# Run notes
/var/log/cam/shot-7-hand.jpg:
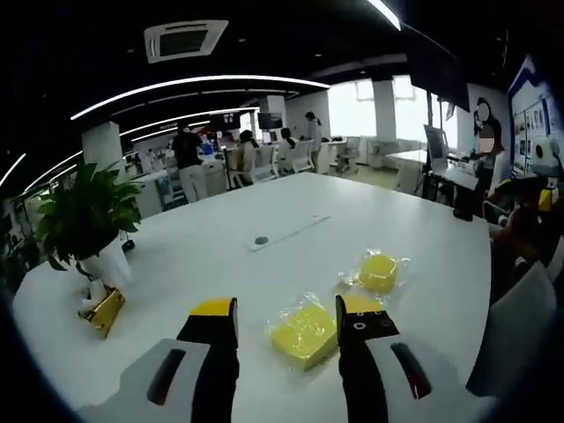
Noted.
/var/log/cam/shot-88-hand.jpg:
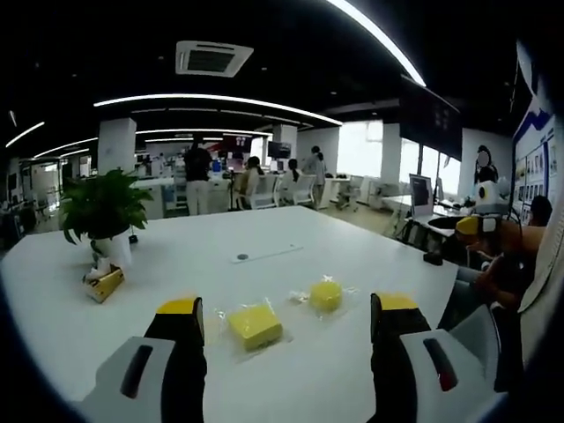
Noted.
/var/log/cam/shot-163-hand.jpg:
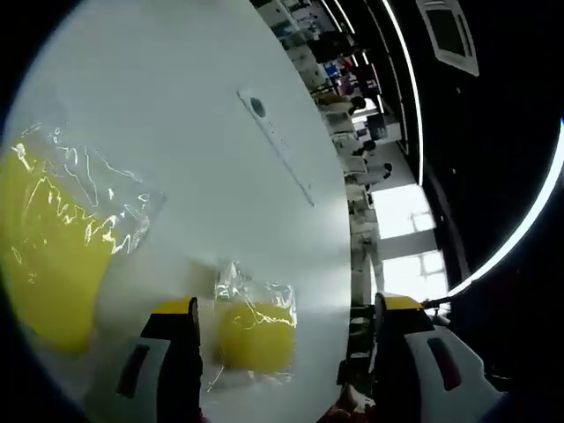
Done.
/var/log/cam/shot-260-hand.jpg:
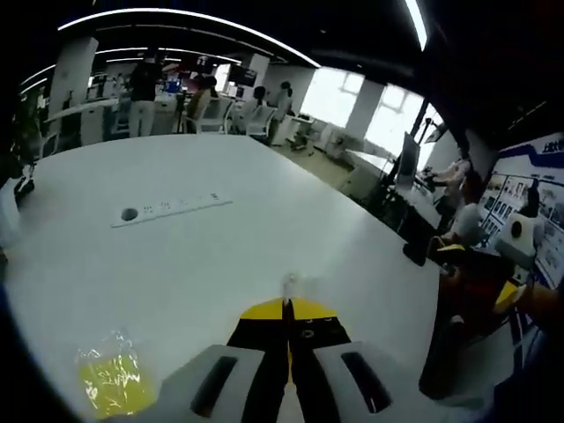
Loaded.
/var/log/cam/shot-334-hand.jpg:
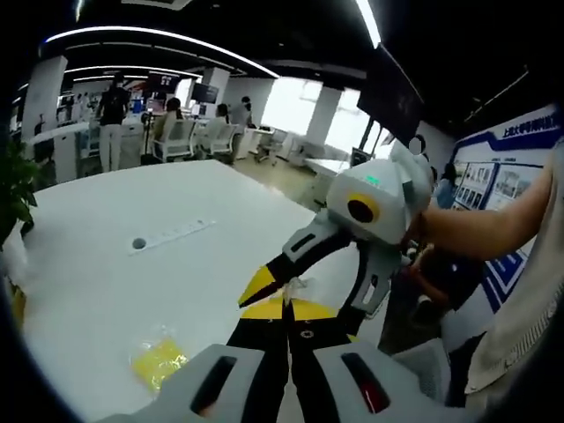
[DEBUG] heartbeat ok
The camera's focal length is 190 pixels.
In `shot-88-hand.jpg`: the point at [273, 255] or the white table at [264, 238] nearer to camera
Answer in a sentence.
That's the point at [273, 255].
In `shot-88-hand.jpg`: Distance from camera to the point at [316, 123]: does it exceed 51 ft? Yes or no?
No.
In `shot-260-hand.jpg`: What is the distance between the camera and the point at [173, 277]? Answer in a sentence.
The point at [173, 277] sits about 0.8 ft away.
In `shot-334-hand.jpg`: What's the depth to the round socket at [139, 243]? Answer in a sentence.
It's 1.2 ft away.
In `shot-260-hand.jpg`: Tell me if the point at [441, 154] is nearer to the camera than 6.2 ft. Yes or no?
No.
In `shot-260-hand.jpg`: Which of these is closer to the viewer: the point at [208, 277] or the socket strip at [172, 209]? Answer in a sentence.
The closer one is the point at [208, 277].
